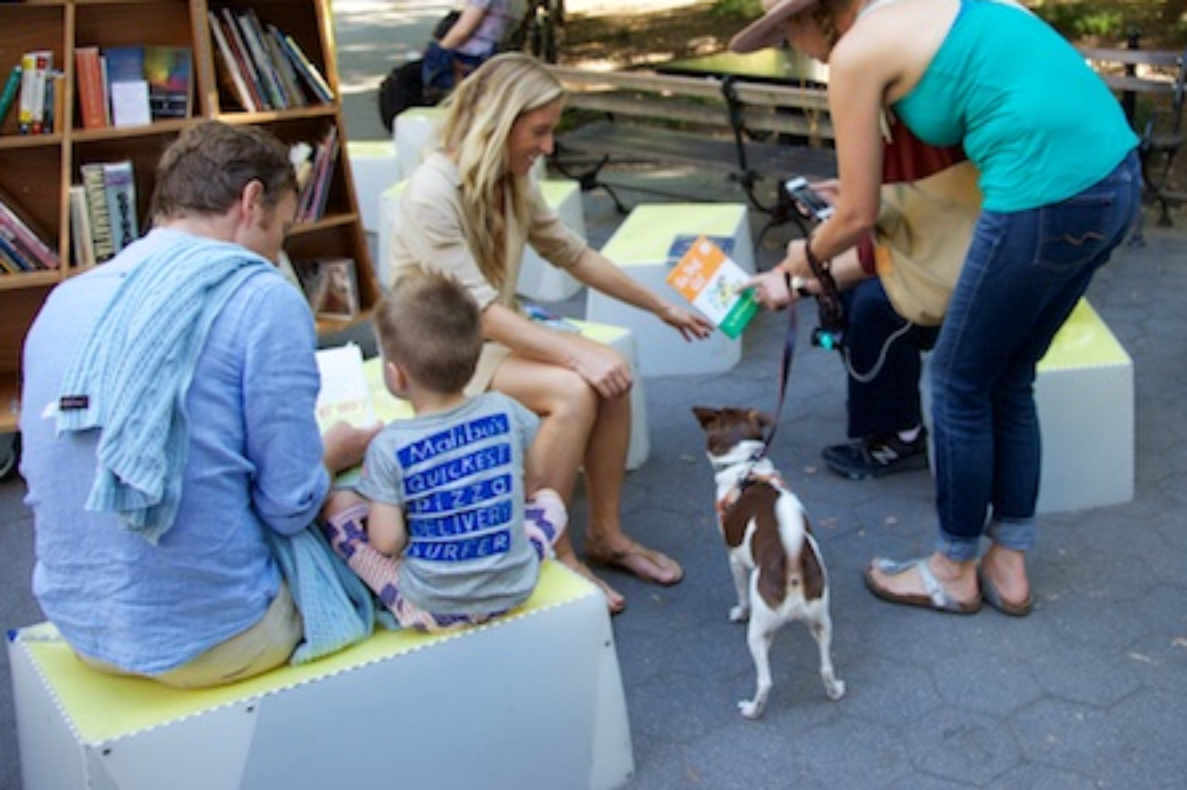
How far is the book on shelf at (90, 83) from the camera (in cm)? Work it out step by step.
Opposite edges: (88, 46), (96, 129)
True size ≈ 31.1 cm
Apparent size = √((96 - 88)² + (129 - 46)²) = 83 px
Focal length ≈ 1270 px
Distance = focal length × true size / apparent size = 1270 × 31.1 / 83 = 475.9 cm
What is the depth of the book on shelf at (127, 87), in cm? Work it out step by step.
Opposite edges: (122, 46), (133, 126)
True size ≈ 31.2 cm
Apparent size = √((133 - 122)² + (126 - 46)²) = 81 px
Distance = focal length × true size / apparent size = 1270 × 31.2 / 81 = 489.2 cm
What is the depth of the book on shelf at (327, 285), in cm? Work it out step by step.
Opposite edges: (330, 259), (330, 318)
True size ≈ 26.3 cm
Apparent size = 318 - 259 = 59 px
Distance = focal length × true size / apparent size = 1270 × 26.3 / 59 = 566.1 cm
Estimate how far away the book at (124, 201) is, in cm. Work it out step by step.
Opposite edges: (117, 162), (128, 245)
True size ≈ 31.3 cm
Apparent size = √((128 - 117)² + (245 - 162)²) = 84 px
Distance = focal length × true size / apparent size = 1270 × 31.3 / 84 = 473.2 cm
